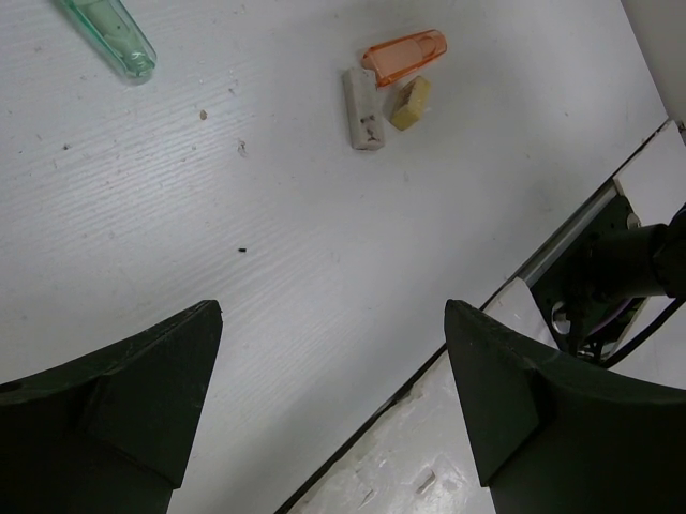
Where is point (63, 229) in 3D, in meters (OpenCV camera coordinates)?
(-0.133, -0.016, 0.195)

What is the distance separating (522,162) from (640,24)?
0.336 metres

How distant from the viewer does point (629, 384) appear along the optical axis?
0.072 m

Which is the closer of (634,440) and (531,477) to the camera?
(634,440)

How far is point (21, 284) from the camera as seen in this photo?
18.5cm

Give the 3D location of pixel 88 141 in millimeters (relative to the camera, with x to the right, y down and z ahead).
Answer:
(-127, -60, 205)

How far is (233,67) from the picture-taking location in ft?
0.817

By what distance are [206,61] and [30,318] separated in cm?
16.4

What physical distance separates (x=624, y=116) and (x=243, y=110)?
46.4cm

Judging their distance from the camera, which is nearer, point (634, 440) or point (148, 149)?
point (634, 440)

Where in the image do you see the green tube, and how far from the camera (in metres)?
(108, 32), 0.207 metres

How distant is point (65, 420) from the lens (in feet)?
0.228

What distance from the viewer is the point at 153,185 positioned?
0.218m

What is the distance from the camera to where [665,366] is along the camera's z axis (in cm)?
45.6

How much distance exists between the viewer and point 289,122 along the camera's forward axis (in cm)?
26.3

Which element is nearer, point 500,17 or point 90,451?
point 90,451

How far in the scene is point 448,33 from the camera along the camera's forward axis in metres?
0.351
